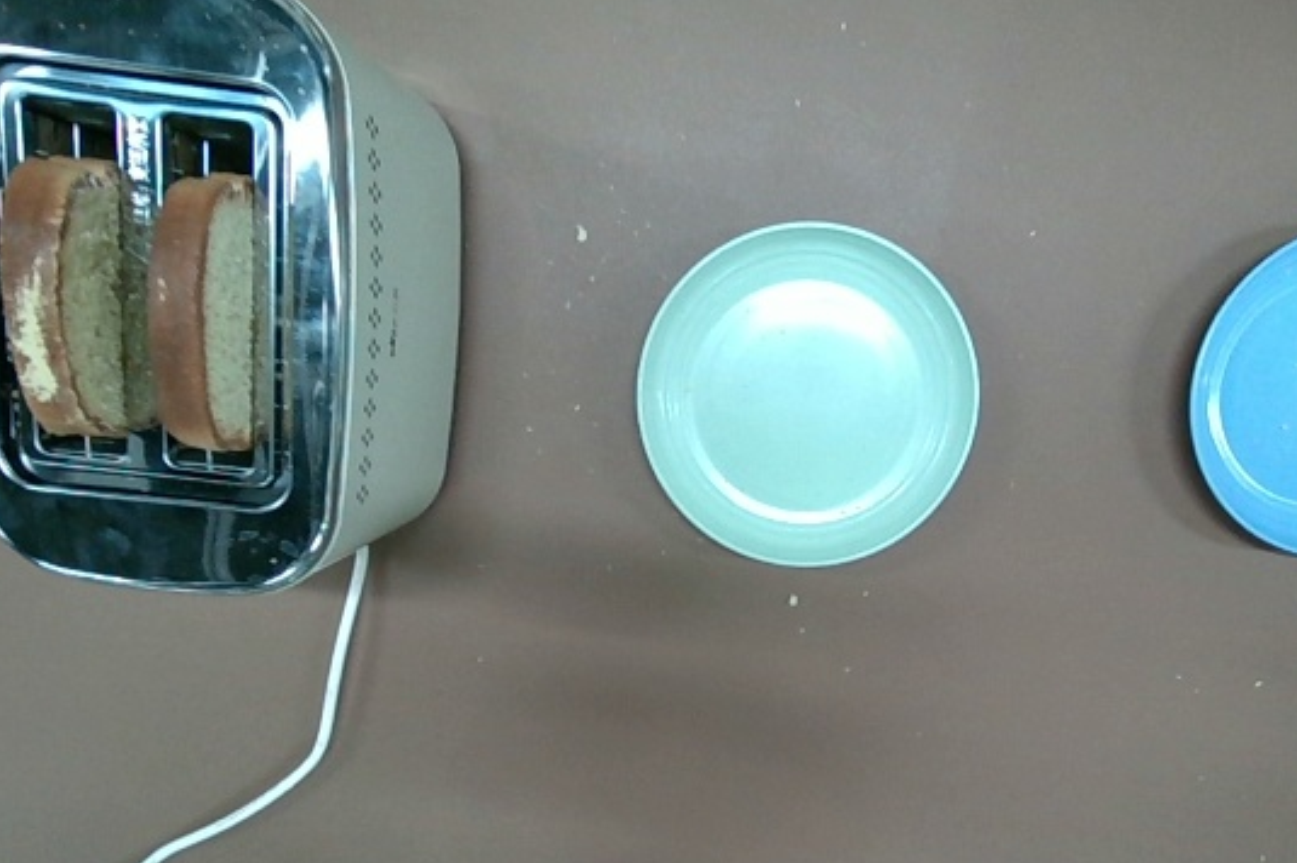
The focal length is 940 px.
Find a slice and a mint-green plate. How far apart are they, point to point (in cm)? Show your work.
Slice: at (202, 289), depth: about 33.3 cm
Mint-green plate: at (806, 381), depth: about 56.0 cm
Offset across the image: about 22.8 cm
Depth offset = 56.0 - 33.3 = 22.7 cm
Distance = sqrt(offset across the image^2 + depth offset^2) = sqrt(22.8^2 + 22.7^2) = 32.2 cm
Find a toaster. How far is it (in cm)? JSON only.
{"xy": [149, 64], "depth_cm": 35.2}
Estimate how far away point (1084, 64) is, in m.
0.534
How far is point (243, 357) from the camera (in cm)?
37.0
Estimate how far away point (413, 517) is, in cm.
53.3
